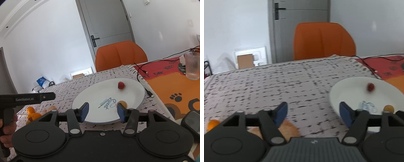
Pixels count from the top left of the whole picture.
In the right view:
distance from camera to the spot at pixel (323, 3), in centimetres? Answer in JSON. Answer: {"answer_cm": 151.9}
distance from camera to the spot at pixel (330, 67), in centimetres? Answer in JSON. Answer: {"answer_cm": 48.4}
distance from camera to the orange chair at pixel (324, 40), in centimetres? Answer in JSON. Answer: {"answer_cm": 83.7}
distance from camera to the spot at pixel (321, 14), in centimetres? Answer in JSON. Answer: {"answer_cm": 159.6}
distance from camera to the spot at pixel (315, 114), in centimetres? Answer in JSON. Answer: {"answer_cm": 27.3}
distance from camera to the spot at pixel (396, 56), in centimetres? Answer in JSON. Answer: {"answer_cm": 63.9}
